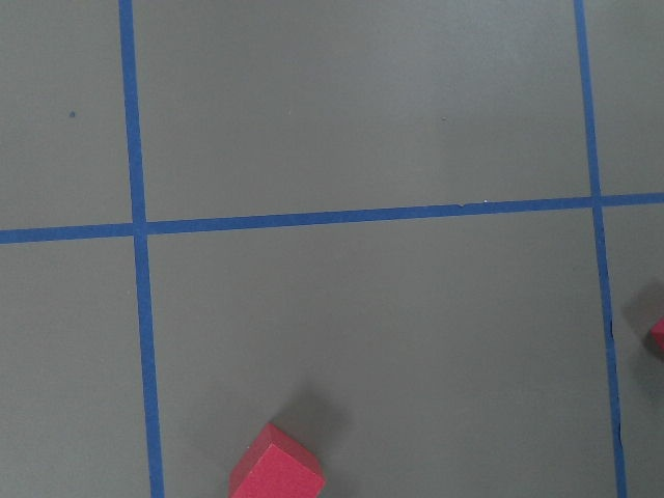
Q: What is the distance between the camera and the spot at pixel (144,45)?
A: 37.9 cm
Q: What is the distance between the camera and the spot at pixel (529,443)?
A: 42.6 cm
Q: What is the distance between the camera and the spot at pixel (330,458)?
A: 39.6 cm
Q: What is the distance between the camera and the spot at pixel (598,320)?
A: 44.1 cm
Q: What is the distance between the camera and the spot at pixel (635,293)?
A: 44.8 cm
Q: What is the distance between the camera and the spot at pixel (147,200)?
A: 37.6 cm
